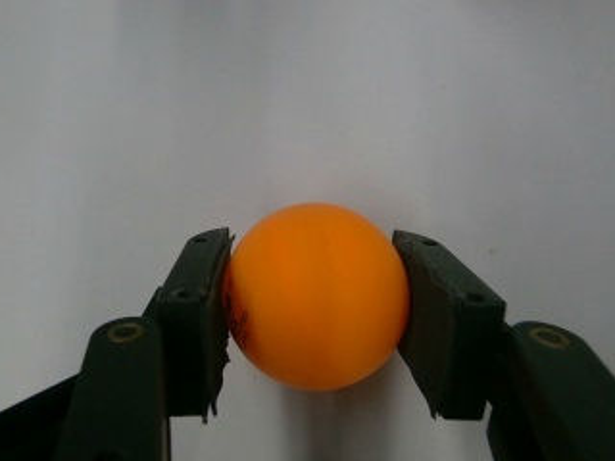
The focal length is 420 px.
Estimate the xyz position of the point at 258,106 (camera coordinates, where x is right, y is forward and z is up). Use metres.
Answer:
(-0.016, 0.134, 0.040)

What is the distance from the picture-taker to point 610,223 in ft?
0.394

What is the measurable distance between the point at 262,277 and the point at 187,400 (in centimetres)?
2.5

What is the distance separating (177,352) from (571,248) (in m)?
0.107

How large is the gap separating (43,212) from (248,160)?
0.072 meters

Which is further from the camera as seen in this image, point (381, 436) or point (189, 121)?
point (189, 121)

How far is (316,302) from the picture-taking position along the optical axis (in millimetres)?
65

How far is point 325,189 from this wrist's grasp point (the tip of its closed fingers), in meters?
0.025

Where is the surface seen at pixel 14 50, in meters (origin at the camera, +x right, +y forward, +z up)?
(-0.109, 0.145, 0.067)

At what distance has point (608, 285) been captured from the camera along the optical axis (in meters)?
0.117

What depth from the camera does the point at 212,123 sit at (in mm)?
134

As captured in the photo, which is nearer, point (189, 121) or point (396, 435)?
point (396, 435)

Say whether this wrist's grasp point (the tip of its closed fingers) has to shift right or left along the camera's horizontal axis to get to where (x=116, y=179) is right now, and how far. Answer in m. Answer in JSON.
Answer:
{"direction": "left", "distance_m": 0.061}

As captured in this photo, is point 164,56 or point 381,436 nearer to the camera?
point 381,436

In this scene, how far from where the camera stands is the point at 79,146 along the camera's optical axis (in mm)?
136

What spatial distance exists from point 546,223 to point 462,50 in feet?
0.191

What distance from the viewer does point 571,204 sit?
122mm

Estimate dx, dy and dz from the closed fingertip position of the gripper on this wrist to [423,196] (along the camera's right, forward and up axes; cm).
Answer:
(3.5, 1.2, 1.6)

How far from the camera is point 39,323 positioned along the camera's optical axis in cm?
12.4

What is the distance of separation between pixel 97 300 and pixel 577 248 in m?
0.139

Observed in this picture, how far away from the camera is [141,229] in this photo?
128 millimetres

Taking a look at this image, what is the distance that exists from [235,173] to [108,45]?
70 millimetres

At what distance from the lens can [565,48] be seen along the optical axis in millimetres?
131

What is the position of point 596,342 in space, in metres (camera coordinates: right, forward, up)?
(0.074, 0.114, -0.029)

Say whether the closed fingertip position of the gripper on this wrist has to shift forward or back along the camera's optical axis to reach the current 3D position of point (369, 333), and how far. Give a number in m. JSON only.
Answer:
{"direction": "back", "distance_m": 0.045}
